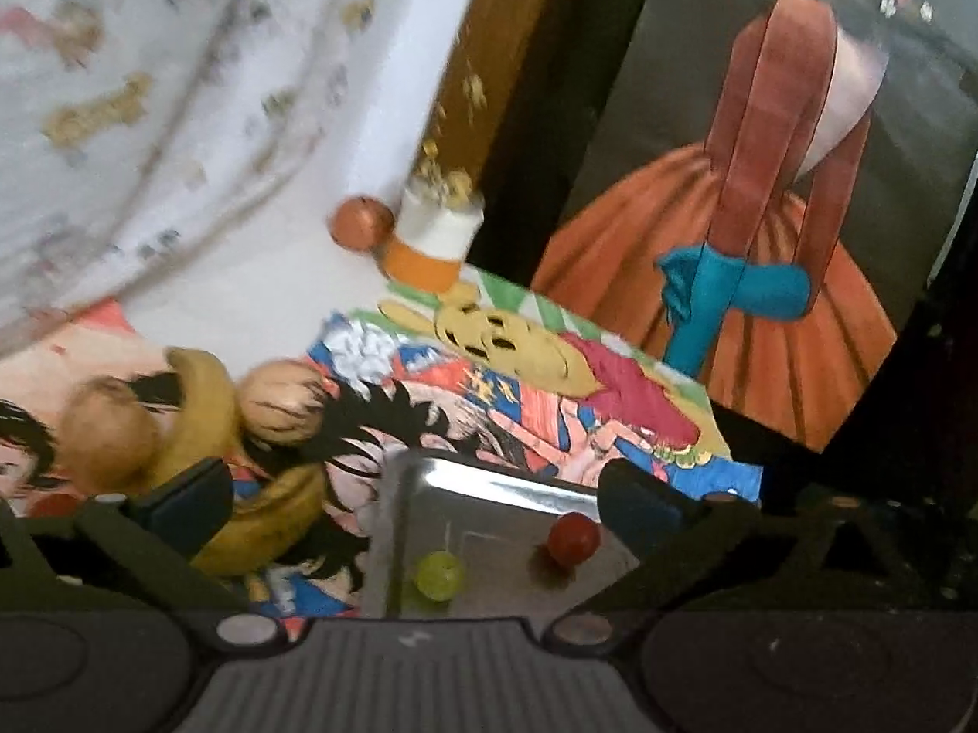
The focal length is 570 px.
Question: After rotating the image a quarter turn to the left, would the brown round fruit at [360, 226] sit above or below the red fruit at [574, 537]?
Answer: below

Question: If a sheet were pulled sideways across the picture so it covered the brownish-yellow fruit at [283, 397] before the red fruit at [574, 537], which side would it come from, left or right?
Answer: left

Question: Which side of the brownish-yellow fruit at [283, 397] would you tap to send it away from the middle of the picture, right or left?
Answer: right

